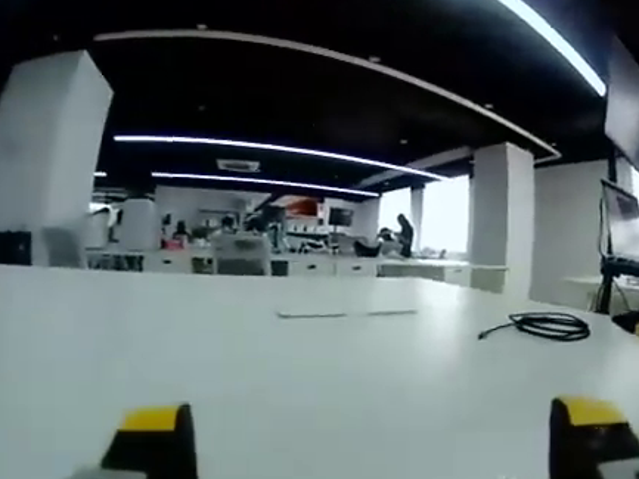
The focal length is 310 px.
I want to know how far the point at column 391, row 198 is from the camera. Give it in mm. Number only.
6295

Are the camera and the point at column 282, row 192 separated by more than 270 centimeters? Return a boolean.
True

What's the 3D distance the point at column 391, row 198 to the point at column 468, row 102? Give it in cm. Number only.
326.3

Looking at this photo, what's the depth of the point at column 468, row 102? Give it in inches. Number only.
123.7

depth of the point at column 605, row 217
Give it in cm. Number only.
61.1

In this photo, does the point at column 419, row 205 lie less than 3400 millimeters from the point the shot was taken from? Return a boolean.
False

